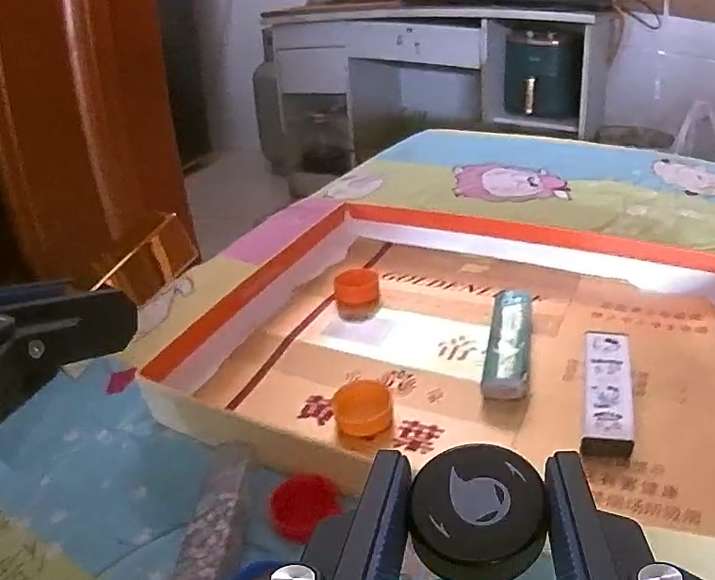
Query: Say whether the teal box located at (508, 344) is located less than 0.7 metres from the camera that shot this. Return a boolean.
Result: true
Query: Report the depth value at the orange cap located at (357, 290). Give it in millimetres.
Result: 371 millimetres
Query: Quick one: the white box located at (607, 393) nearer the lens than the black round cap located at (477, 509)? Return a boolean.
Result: false
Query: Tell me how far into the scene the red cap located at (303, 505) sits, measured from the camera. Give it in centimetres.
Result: 23.7 centimetres
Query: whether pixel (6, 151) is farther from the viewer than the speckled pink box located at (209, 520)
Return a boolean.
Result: true
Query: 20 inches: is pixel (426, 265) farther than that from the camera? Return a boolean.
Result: false
